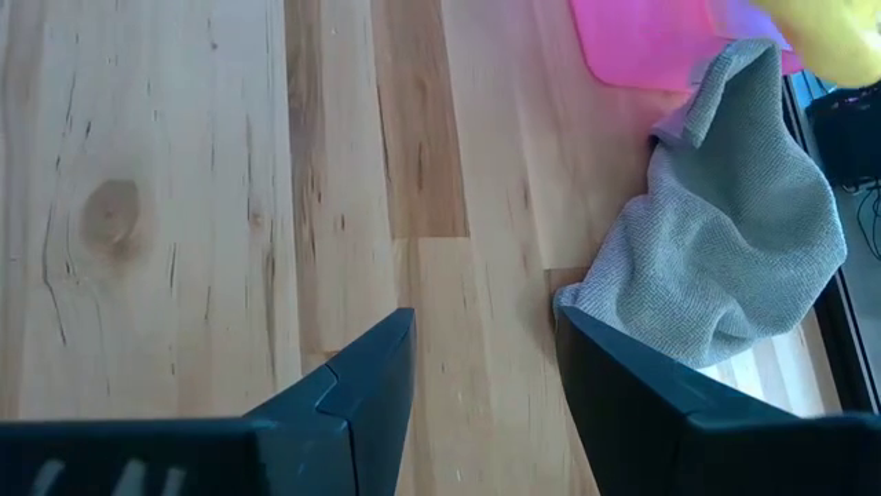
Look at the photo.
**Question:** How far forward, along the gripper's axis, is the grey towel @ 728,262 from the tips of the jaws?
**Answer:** 160 mm.

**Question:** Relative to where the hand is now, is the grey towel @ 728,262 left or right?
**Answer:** Right.

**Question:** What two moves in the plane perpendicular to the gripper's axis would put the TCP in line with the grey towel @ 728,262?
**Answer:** 164 mm right; 49 mm down.

